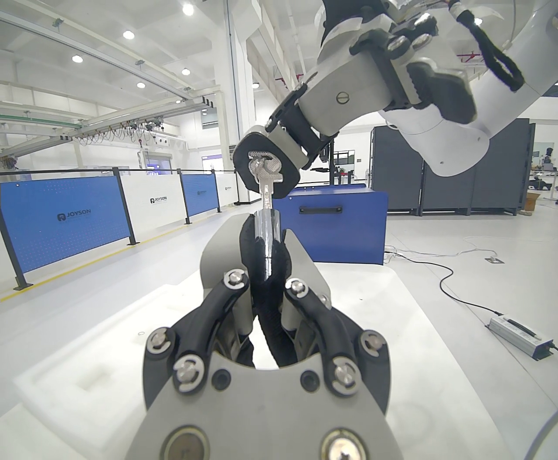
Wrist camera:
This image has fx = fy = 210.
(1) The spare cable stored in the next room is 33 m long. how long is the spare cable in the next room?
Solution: The spare cable is 33 m long.
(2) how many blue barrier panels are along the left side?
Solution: Two blue panels.
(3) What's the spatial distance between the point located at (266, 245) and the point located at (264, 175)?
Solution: 2.6 inches
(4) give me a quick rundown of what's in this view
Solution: A gripper in the foreground is closed on a shiny metal piece, and a second robot gripper is reaching in from the upper right to the same piece. Behind them is a bright industrial hall with a blue cabinet, dark grey cabinets or panels on the right and blue and white barrier panels on the left.
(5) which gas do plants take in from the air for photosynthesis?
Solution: Plants take in carbon dioxide for photosynthesis.
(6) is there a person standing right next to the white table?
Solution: No, nobody is standing beside the table.
